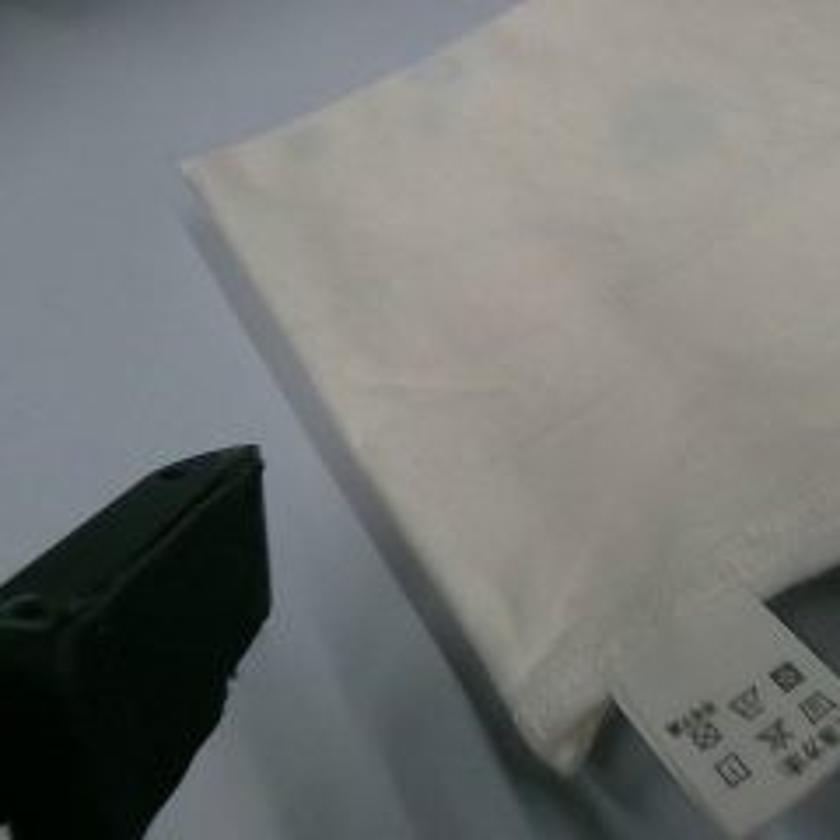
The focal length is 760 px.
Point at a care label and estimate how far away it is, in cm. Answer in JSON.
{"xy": [747, 712], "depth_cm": 7.7}
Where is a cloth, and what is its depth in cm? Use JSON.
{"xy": [705, 260], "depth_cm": 13.1}
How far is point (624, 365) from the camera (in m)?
0.121
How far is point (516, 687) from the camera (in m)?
0.096
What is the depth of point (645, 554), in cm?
9.7
